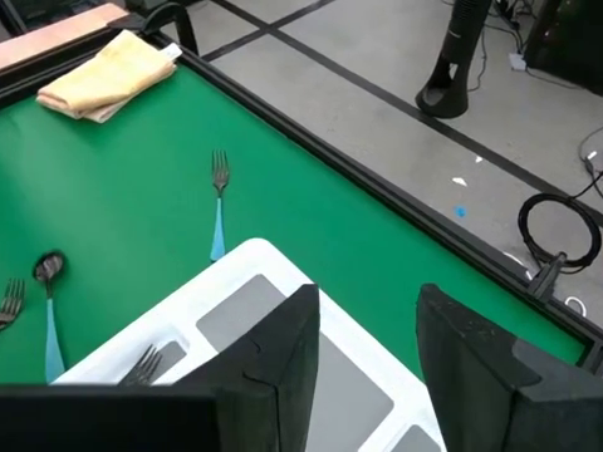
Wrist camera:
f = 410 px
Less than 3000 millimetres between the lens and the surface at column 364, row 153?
yes
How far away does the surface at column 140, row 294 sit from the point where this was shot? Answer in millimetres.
around 474 millimetres
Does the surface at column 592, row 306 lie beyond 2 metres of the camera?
no
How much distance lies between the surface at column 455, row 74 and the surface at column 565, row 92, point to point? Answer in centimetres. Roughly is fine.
around 70 centimetres
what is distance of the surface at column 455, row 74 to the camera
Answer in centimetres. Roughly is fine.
around 178 centimetres
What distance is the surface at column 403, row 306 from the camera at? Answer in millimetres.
around 458 millimetres
